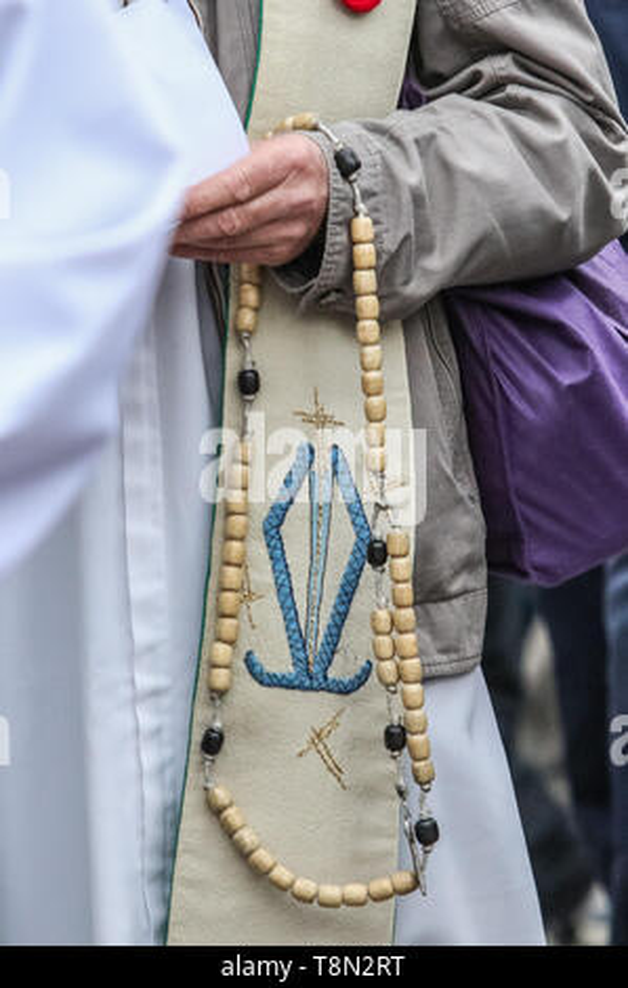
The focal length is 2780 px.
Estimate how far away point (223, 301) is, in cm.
188.8
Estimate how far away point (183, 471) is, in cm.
187.7
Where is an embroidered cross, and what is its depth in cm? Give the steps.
Location: (324, 747)
Edge pixels: (324, 726), (341, 787)
Apparent size = √((341 - 324)² + (787 - 726)²) = 63 px
Real size ≈ 4.3 cm
Distance from the camera = focal length × real size / apparent size = 2780 × 4.3 / 63 = 189.7 cm
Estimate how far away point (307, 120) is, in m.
1.845
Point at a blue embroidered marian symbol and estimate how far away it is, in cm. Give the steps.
Location: (320, 543)
Edge pixels: (309, 690), (332, 446)
Apparent size = √((332 - 309)² + (690 - 446)²) = 245 px
Real size ≈ 16.6 cm
Distance from the camera = focal length × real size / apparent size = 2780 × 16.6 / 245 = 188.4 cm
